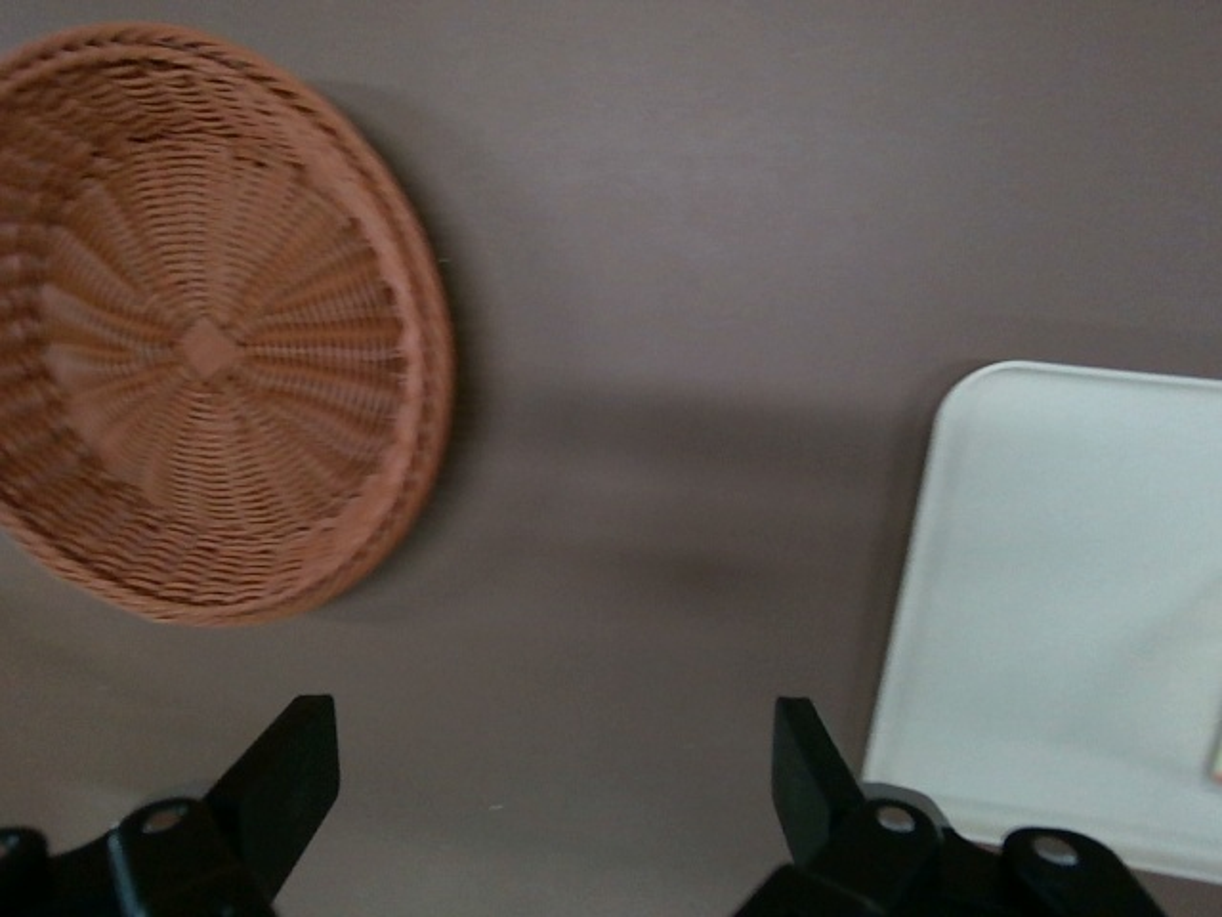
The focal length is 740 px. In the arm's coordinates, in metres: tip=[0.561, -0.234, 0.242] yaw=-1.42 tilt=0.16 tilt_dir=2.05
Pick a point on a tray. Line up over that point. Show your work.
Tray: at (1070, 574)
Going straight down, the gripper lands at: (660, 468)
Offset right in the image ≈ 0.210 m
Offset up in the image ≈ -0.050 m
Image right, in the arm's axes = (cos(yaw), sin(yaw)) = (cos(-1.42), sin(-1.42)) = (0.150, -0.989)
Image up, in the arm's axes = (-sin(yaw), cos(yaw)) = (0.989, 0.150)
Move = offset right × image right + offset up × image up = 0.210 × (0.150, -0.989) + (-0.050) × (0.989, 0.150) = (-0.018, -0.215) m
Target = tip + move = (0.561, -0.234) + (-0.018, -0.215) = (0.543, -0.449) m
Length of the move = √((-0.018)² + (-0.215)²) = 0.216 m
Lined up before the move (within 0.02 m)? 0.216 ≥ 0.02, so no
